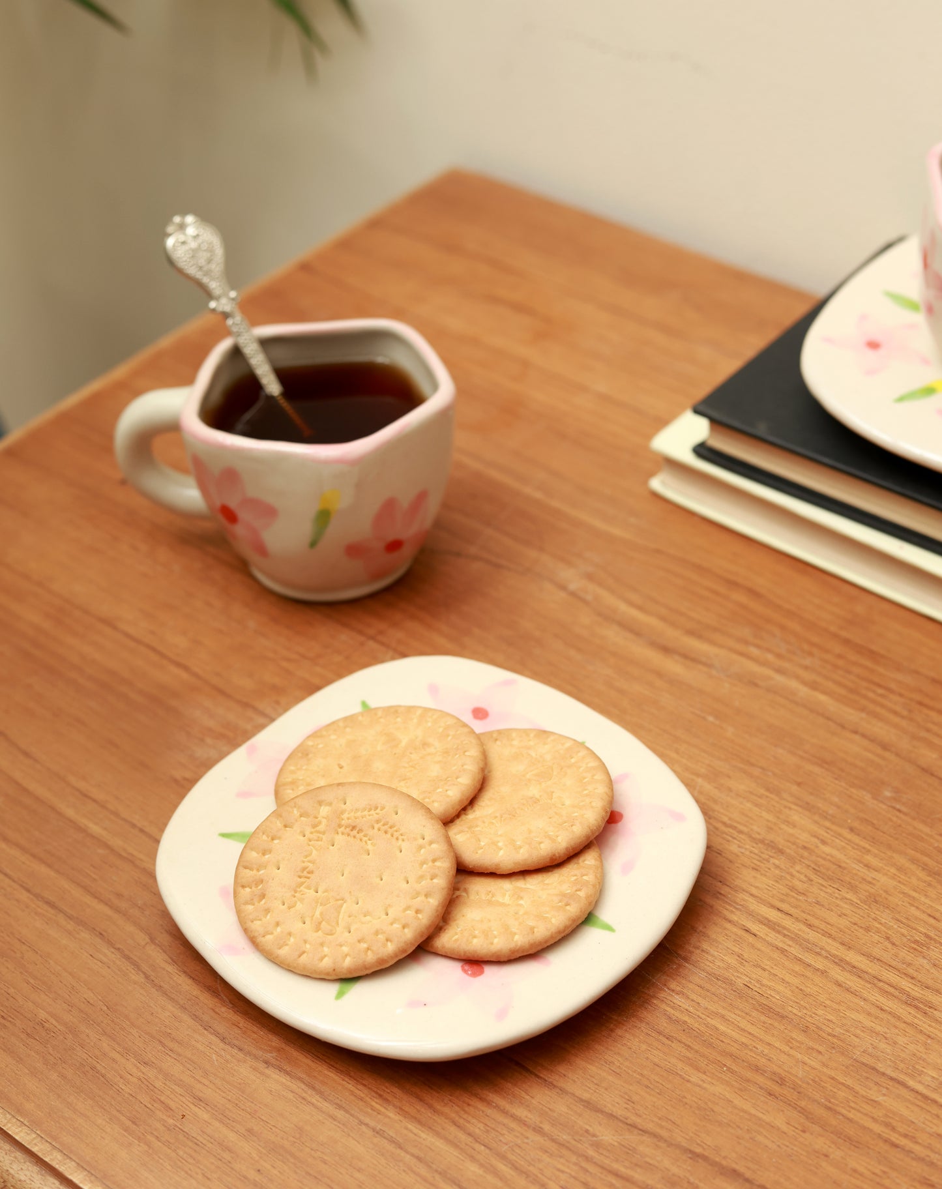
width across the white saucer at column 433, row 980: 15.8 cm.
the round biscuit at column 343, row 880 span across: 6.3 cm.
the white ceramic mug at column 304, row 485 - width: 11.5 cm.
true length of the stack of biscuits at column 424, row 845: 11.0 cm.
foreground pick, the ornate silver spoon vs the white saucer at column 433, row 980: The white saucer.
